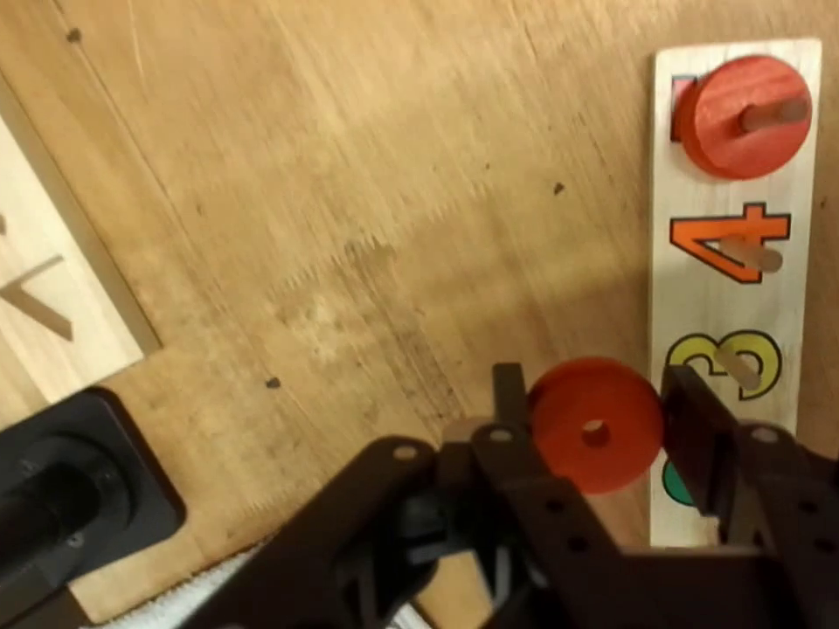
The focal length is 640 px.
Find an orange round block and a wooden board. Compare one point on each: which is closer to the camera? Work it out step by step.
Orange round block: pixel (594, 400), depth ≈ 16.3 cm
Wooden board: pixel (726, 308), depth ≈ 23.4 cm
Depths: 16.3 < 23.4
Answer: orange round block
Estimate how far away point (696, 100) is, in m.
0.209
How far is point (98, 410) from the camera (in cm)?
27.8
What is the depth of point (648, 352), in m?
0.251
